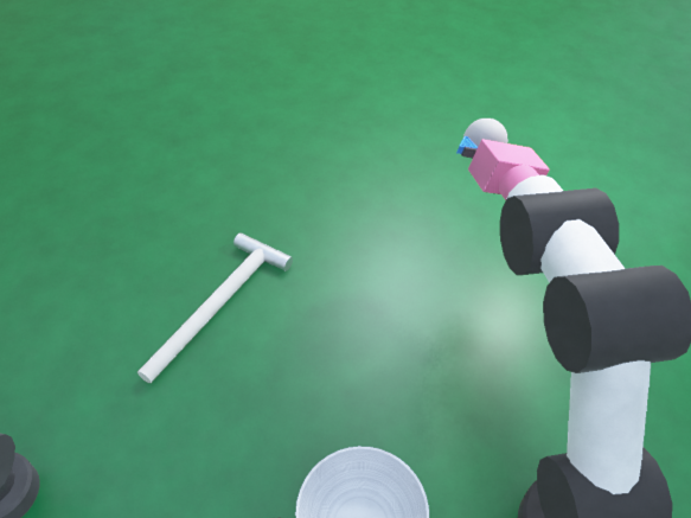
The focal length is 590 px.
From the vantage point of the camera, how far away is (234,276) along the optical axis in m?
1.001

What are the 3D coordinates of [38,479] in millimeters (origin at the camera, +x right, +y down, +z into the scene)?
(-403, 289, 787)

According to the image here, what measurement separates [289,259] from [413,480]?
0.438 meters

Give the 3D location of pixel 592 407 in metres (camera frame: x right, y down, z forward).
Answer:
(0.255, 0.153, 0.607)

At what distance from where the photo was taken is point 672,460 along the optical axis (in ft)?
2.720

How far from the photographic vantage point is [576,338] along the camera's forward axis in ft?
1.895

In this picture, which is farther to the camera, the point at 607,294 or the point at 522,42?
the point at 522,42

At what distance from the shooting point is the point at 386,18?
1.682 m

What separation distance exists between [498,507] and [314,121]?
35.23 inches

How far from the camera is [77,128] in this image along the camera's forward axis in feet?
4.272

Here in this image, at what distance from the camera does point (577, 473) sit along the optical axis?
0.637m

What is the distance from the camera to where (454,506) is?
782mm

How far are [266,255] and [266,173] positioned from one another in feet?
0.811

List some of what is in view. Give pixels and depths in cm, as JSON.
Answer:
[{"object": "hammer", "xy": [215, 301], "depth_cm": 96.7}]

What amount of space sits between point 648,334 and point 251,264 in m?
0.650

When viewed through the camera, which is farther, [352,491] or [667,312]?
[352,491]

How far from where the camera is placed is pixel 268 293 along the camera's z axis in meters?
1.011

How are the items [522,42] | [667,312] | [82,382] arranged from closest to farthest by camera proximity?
[667,312] → [82,382] → [522,42]
